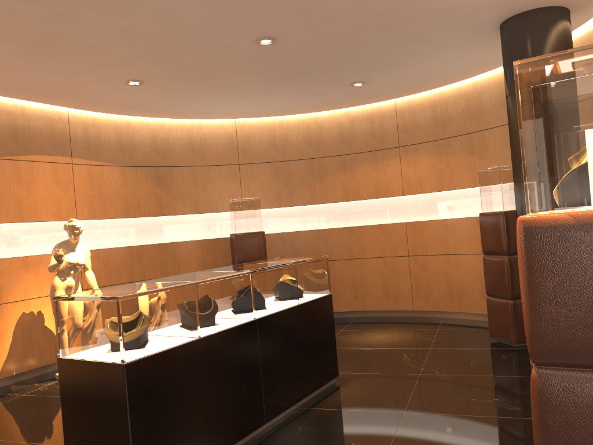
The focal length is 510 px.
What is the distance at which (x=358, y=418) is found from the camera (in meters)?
3.99

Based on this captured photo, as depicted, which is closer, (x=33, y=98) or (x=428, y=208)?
(x=33, y=98)

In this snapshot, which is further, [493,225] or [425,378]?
[493,225]

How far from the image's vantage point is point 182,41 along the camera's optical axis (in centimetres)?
472

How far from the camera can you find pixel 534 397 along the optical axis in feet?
5.42

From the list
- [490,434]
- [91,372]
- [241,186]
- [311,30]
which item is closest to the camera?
[91,372]

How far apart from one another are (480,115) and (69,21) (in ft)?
16.8

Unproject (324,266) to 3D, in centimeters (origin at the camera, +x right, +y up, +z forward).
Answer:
(26, -42, 489)

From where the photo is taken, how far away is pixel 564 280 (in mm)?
1582

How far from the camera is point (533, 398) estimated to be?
1661 mm

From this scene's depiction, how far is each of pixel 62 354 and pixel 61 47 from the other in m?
2.90

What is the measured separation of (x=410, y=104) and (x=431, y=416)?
5027 millimetres

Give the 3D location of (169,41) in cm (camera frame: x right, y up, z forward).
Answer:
(-116, 166, 470)

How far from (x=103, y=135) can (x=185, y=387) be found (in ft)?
16.3

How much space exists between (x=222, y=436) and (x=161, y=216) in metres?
4.75

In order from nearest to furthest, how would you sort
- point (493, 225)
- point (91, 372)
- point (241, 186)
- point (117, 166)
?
point (91, 372), point (493, 225), point (117, 166), point (241, 186)

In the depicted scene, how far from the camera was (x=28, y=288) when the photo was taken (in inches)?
241

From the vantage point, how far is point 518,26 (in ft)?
15.6

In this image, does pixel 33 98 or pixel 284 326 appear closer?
pixel 284 326

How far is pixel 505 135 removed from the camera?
6610 mm

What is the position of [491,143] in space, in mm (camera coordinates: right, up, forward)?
(2586, 1038, 6795)

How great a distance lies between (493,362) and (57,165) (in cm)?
564

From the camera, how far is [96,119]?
23.3 ft
